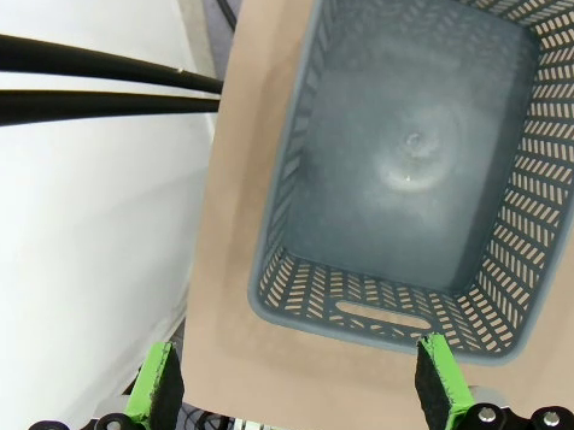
The range from the camera to the basket @ (566, 177) is 29.0 centimetres.
From the viewpoint of this photo, point (5, 274) is 48.8 centimetres away.
The image puts point (27, 152) at a depth of 54.2 centimetres.
Point (77, 181) and point (356, 142) differ in depth, and the closer of them is point (356, 142).
Along the camera's viewing axis, point (286, 286) is 36.2 centimetres out.
From the lens, point (246, 99) is about 40.8 centimetres away.
From the lens, point (380, 107) is about 39.2 centimetres away.
Between point (5, 274) and the basket @ (566, 177), the distance is 62.7 centimetres.
